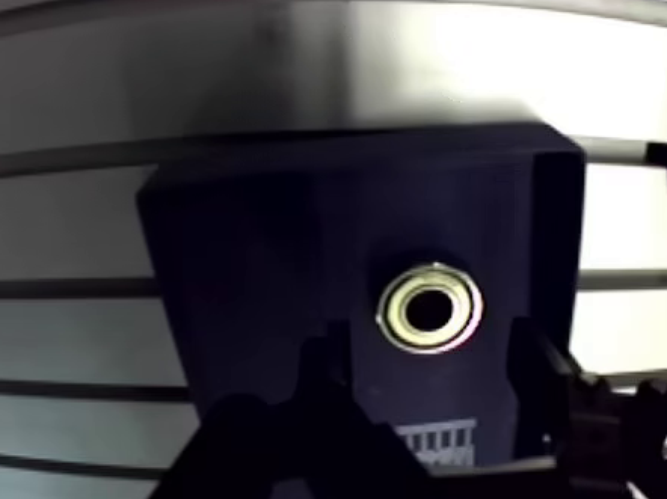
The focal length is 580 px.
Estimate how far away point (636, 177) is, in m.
0.181
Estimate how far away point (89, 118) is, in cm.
17.1
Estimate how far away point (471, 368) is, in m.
0.211
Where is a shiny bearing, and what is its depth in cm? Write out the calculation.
Position in the image: (430, 300)
Opposite edges: (382, 333), (475, 286)
Apparent size = √((475 - 382)² + (333 - 286)²) = 104 px
True size ≈ 3.4 cm
Distance from the camera = focal length × true size / apparent size = 580 × 3.4 / 104 = 19.0 cm
